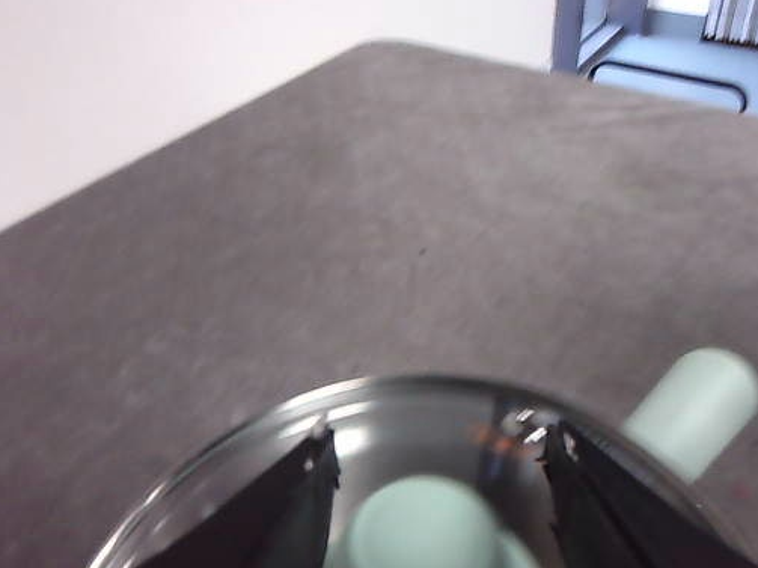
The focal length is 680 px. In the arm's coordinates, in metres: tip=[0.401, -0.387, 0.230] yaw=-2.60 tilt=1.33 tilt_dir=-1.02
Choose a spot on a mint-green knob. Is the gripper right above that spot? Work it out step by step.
Mint-green knob: pixel (422, 544)
Going straight down, the gripper lands at: (445, 461)
Offset right in the picture ~ -0.004 m
Offset up in the picture ~ -0.019 m
Picture right, in the arm's axes = (cos(yaw), sin(yaw)) = (cos(-2.60), sin(-2.60)) = (-0.857, -0.516)
Picture up, in the arm's axes = (-sin(yaw), cos(yaw)) = (0.516, -0.857)
Move = offset right * picture right + offset up * picture up = -0.004 * (-0.857, -0.516) + (-0.019) * (0.516, -0.857) = (-0.006, 0.018) m
Goal = tip + move = (0.401, -0.387) + (-0.006, 0.018) = (0.395, -0.369) m
Distance to move = sqrt((-0.006)**2 + 0.018**2) = 0.019 m
Lined up (within 0.02 m)? 0.019 < 0.02, so yes
